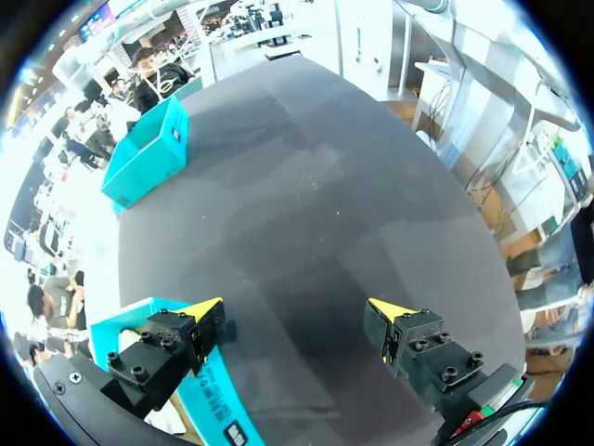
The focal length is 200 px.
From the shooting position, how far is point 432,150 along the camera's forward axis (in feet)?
1.313

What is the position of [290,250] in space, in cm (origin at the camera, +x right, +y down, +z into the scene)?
(-1.0, 4.2, 35.9)

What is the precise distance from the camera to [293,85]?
61.0 centimetres

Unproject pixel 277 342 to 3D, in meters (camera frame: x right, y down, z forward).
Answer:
(-0.030, 0.197, 0.296)

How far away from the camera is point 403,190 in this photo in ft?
1.210

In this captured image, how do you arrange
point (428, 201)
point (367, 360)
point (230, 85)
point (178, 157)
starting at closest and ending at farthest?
point (367, 360), point (428, 201), point (178, 157), point (230, 85)

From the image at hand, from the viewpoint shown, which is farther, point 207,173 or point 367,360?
point 207,173

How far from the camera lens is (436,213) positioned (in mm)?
336

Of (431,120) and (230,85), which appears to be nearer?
(230,85)

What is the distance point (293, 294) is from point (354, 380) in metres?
0.193

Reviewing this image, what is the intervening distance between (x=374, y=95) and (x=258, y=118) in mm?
1706

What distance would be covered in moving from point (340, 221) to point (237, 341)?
297 millimetres

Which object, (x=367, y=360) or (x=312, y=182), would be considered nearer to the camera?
(x=367, y=360)

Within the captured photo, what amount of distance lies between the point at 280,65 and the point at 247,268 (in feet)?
3.183

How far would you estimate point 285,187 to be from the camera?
417 mm

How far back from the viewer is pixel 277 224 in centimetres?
38.4

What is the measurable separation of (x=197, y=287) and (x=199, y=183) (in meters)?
0.273

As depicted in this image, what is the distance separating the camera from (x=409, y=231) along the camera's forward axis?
33.4 cm

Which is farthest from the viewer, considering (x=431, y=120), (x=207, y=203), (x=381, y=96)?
(x=381, y=96)

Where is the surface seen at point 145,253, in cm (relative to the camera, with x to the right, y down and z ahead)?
(-40.8, 7.0, 41.8)

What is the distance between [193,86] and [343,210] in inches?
53.45

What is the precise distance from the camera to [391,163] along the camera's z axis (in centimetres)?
40.0

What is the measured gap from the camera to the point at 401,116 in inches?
62.79
